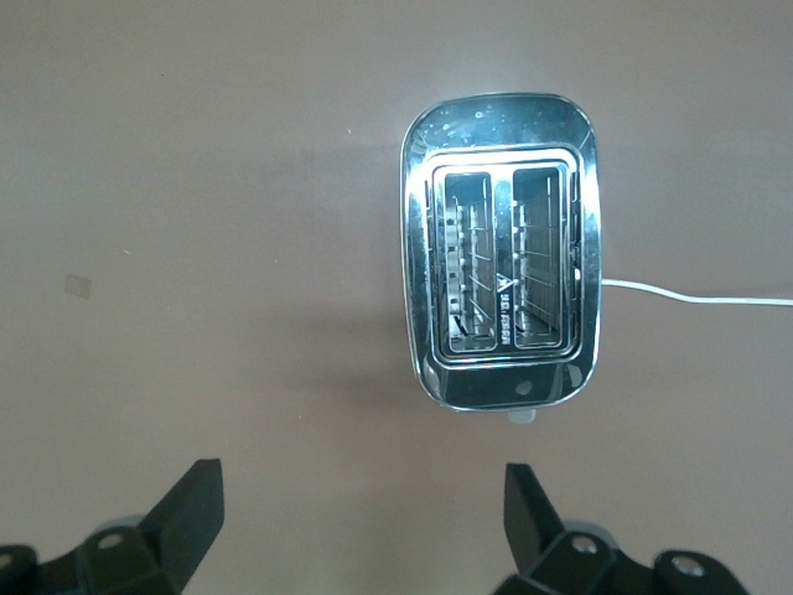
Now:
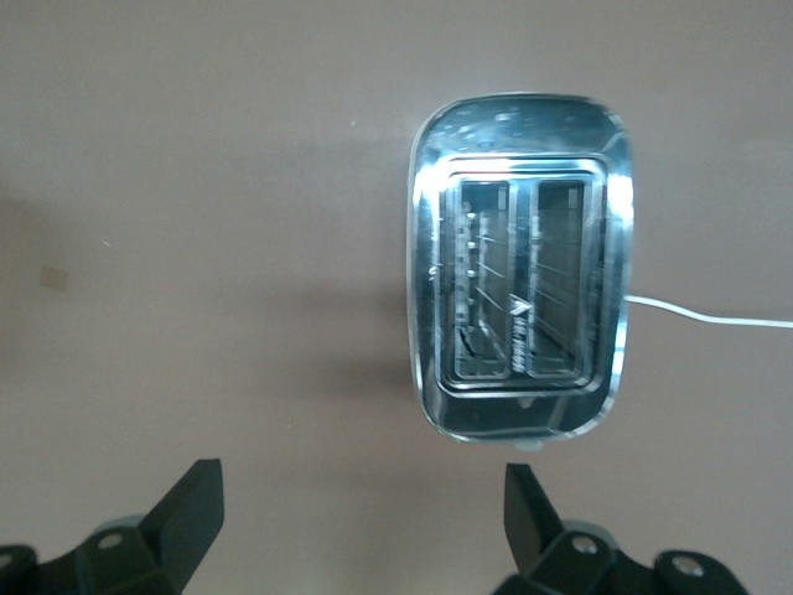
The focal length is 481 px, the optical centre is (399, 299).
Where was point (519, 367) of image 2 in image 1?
[507, 340]
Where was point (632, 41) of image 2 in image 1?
[603, 44]
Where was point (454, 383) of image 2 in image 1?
[448, 358]
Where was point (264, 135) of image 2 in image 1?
[268, 145]
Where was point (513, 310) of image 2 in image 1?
[499, 288]
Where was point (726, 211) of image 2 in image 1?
[701, 197]
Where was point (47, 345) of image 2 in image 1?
[73, 348]
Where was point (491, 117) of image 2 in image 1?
[470, 115]
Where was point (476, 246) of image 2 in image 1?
[467, 237]
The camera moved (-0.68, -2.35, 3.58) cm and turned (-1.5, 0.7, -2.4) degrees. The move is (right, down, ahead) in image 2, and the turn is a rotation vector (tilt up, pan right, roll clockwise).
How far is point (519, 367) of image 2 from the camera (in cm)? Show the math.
In image 1: (507, 340)
Lens distortion: small
With the camera's turn undone = (507, 340) rotated by (1.5, -0.7, 2.4) degrees = (499, 332)
Disparity in y = 332 - 367 = -35 px
Pixels from centre = 332 - 299 = 33 px
Depth = (focal length × move down - pixels from centre × move ahead) / disparity = (481 × (-2.35) - 33 × 3.58) / (-35) = (-1130.35 - 118.14) / (-35) = -1248.49 / (-35) = 35.7 cm
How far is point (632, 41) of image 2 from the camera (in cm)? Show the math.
In image 1: (603, 44)
Lens distortion: small
With the camera's turn undone = (603, 44) rotated by (1.5, -0.7, 2.4) degrees = (610, 38)
Disparity in x = 610 - 632 = -22 px
Pixels from centre = 610 - 399 = 211 px
Depth = (focal length × move right - pixels from centre × move ahead) / disparity = (481 × (-0.68) - 211 × 3.58) / (-22) = (-327.08 - 755.38) / (-22) = -1082.46 / (-22) = 49.2 cm
